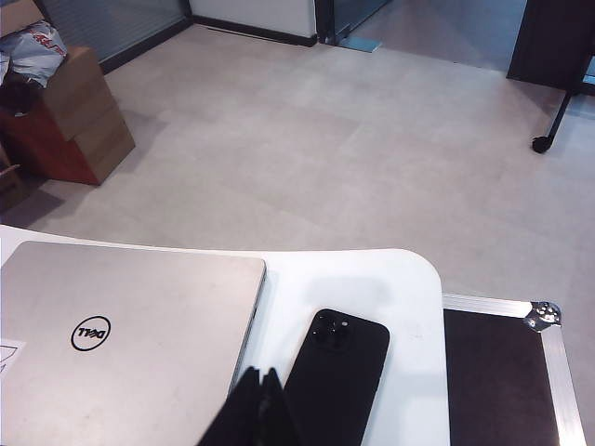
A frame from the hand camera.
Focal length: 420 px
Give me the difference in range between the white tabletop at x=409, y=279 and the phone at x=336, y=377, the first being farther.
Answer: 0.08 m
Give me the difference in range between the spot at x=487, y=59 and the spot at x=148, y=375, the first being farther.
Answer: 1.79 m
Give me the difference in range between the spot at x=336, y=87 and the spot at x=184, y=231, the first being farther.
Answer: 0.61 m
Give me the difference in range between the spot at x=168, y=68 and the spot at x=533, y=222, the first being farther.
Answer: 1.04 m
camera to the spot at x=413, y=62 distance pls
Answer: 2.24 m
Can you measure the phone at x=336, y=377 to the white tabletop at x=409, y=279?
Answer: 0.15 m
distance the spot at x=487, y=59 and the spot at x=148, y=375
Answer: 2.32 m
